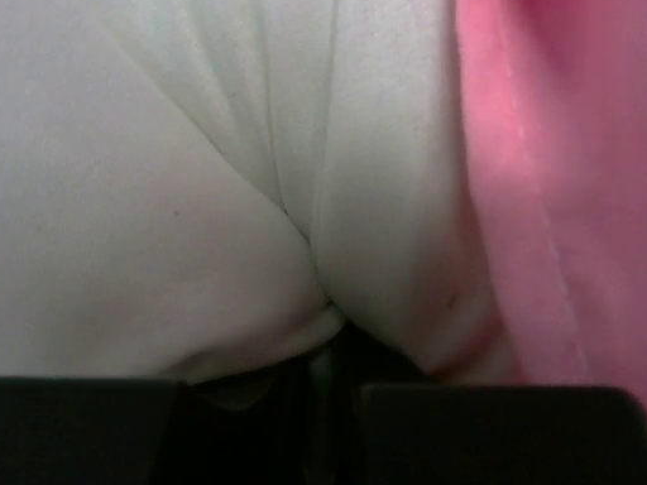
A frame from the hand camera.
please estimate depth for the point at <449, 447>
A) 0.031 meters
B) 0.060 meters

A)

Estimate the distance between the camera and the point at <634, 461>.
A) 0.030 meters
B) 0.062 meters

A)

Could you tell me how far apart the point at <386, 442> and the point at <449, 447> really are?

0.004 meters

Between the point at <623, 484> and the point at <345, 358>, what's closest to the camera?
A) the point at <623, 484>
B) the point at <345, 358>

A)

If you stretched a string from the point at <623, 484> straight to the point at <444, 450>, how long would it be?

0.011 meters

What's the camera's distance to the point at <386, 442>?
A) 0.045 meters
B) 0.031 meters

B)

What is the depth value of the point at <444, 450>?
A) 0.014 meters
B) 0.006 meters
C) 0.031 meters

C)

